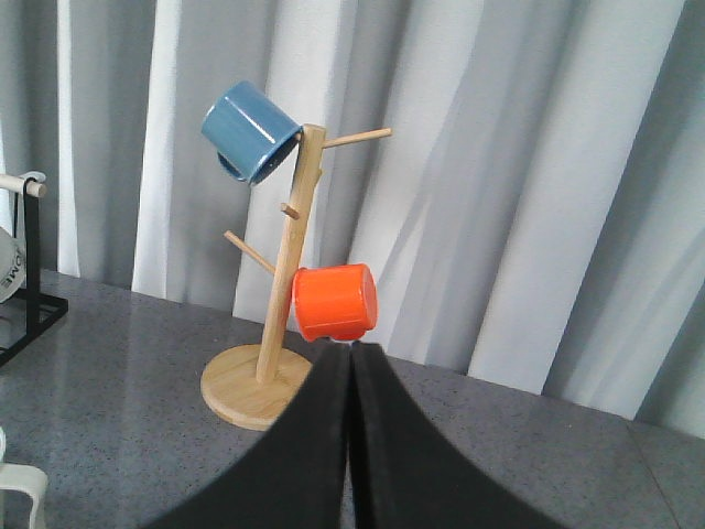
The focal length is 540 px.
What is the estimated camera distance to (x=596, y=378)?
0.680 m

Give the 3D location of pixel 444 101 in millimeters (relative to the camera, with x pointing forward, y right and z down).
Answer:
(565, 99, -156)

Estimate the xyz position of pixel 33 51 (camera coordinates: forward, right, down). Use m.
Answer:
(0.630, -0.363, -0.231)

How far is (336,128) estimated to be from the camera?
0.607m

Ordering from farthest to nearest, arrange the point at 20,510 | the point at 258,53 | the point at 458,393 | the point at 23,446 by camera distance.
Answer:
the point at 458,393 → the point at 258,53 → the point at 23,446 → the point at 20,510

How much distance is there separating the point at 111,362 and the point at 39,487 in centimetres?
24.9

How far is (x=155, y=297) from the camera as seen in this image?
70.8 centimetres

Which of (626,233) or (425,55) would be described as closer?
(425,55)

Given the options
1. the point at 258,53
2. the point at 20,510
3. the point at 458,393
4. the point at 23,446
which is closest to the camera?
the point at 20,510

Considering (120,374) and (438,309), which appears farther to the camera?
(438,309)

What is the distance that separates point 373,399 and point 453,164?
53.4 centimetres

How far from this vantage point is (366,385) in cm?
9.2

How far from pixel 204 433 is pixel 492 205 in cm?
40.1

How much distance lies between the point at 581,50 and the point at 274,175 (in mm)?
352

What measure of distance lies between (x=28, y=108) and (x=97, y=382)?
0.347 metres

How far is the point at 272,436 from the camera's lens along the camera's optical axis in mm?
78

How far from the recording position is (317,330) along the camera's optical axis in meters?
0.518

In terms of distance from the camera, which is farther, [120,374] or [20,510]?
[120,374]

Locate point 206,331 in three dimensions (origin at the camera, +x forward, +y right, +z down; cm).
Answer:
(66.6, -17.4, 9.7)

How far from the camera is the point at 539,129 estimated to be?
1.972 ft

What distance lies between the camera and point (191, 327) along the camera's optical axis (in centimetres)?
66.3

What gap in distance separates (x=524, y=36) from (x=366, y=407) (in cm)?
56.9

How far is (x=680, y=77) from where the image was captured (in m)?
0.557
